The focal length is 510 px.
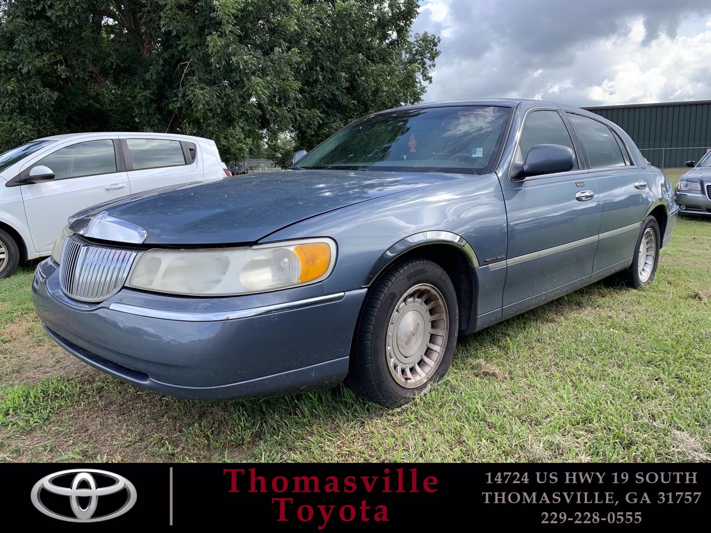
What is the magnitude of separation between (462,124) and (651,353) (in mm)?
1752

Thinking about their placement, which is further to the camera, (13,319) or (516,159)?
(13,319)

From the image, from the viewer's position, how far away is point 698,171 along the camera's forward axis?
409 inches

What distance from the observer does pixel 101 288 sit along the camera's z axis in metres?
2.06

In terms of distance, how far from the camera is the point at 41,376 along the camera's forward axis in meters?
2.93

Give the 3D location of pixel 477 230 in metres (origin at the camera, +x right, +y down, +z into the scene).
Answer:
(0.61, -0.18, 2.55)

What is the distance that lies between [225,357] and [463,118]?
219cm

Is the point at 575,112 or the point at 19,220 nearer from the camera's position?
the point at 575,112

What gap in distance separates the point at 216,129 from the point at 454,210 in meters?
8.89

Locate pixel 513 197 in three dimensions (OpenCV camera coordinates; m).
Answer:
(0.88, -0.38, 2.81)

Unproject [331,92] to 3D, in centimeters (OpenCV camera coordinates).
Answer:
(-63, -464, 1356)

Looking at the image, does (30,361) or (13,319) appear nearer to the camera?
(30,361)

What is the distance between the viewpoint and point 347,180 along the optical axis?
265cm

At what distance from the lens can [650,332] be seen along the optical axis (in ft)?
10.8

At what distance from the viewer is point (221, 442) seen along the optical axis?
7.30 ft

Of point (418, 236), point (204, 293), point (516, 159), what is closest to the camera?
point (204, 293)

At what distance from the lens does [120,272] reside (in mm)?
2014

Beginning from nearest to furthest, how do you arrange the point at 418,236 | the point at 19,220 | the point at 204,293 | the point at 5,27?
the point at 204,293
the point at 418,236
the point at 19,220
the point at 5,27

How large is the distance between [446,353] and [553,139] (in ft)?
5.89

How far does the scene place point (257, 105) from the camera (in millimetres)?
10469

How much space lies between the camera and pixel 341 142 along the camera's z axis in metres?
3.63

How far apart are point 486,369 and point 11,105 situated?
9.84 metres

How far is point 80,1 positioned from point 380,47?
868 centimetres
